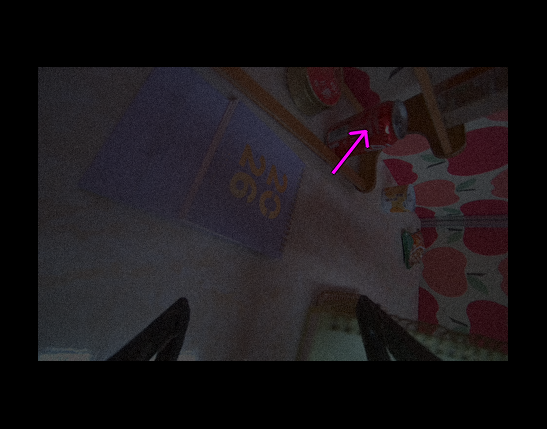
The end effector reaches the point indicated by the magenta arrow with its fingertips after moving 5.9 inches right, 3.0 inches up and 8.7 inches forward.
